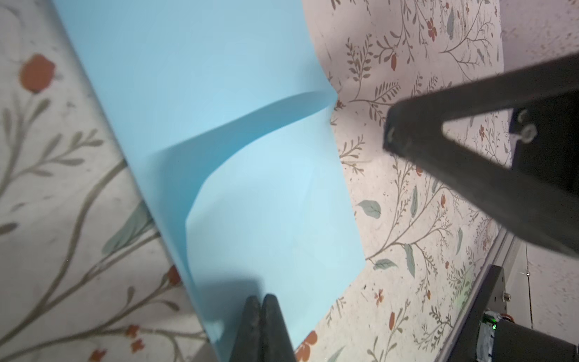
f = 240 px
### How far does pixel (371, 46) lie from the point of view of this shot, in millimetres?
Looks like 157 millimetres.

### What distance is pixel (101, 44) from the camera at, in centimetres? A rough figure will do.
About 6 centimetres from the camera.

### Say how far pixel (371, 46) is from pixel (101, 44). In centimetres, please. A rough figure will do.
That's roughly 15 centimetres.

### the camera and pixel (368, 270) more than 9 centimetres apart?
yes

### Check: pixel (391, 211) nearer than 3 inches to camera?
no

